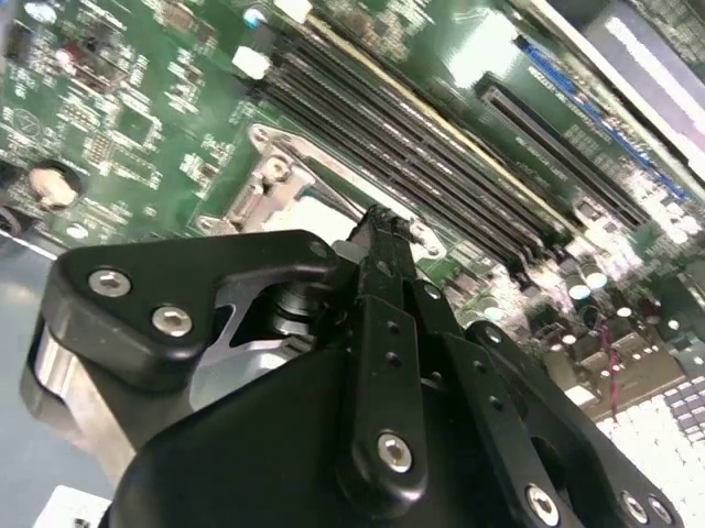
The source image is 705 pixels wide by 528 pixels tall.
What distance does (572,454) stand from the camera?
0.291 ft

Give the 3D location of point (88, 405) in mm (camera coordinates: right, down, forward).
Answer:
(-41, 22, 68)

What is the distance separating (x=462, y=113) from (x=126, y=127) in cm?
13.8

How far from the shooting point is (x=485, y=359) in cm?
9.6

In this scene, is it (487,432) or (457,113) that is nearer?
(487,432)

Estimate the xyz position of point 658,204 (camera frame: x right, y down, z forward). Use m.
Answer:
(0.129, -0.024, 0.182)

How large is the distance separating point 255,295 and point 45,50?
0.148 meters

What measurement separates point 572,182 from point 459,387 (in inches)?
5.14

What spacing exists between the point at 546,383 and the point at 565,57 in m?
0.075

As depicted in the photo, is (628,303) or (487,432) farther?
(628,303)

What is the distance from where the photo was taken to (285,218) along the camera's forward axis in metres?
0.194

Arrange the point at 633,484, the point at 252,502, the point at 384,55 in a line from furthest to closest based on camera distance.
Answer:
the point at 384,55 → the point at 633,484 → the point at 252,502

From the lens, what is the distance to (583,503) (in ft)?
0.264

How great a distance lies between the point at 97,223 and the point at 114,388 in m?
0.177

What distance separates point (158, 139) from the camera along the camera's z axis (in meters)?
0.184

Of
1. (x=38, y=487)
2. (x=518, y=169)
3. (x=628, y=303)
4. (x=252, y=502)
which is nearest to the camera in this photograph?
(x=252, y=502)

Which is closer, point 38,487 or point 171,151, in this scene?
point 171,151

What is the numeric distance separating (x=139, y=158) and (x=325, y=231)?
8.8cm

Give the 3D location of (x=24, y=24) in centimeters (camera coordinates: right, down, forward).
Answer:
(-12.0, -8.8, 16.0)

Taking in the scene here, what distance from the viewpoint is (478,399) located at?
8.0 cm

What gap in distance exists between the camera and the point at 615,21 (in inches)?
3.33

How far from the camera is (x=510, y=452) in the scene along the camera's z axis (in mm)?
71

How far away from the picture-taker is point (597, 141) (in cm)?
16.8
